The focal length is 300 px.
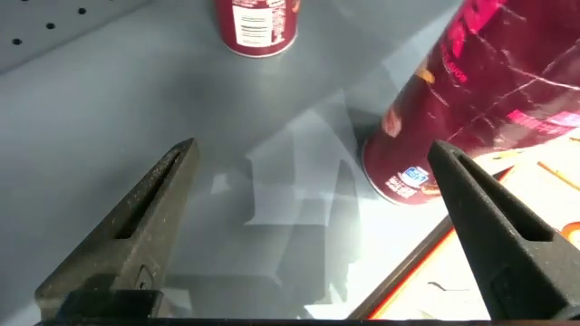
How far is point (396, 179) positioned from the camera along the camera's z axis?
0.500 ft

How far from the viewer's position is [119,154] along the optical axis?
0.551ft

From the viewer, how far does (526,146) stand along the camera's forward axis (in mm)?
94

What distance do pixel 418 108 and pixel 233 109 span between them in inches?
4.32

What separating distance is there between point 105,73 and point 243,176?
0.354 ft

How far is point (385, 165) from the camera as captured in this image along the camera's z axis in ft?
0.504

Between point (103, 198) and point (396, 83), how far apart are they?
19.3 cm

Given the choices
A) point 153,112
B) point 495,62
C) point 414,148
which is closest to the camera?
point 495,62

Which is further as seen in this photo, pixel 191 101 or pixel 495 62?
pixel 191 101

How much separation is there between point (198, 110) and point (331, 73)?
91 mm

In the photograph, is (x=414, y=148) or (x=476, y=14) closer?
(x=476, y=14)

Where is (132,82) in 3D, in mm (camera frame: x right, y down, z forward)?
(-94, -53, 182)

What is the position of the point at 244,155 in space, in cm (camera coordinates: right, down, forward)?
(-2.5, -0.8, 17.4)

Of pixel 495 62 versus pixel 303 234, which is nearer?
pixel 495 62

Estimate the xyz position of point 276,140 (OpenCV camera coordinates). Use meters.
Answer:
(-0.006, -0.017, 0.179)

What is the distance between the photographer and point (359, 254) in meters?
0.159

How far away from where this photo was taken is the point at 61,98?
0.572 ft

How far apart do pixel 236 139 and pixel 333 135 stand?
5.9cm

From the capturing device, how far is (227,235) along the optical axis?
158 mm

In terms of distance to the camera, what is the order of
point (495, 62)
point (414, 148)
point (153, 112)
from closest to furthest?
point (495, 62) → point (414, 148) → point (153, 112)

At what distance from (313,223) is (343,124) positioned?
6.6 centimetres

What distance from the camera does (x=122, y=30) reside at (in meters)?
0.194

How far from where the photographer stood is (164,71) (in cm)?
18.7
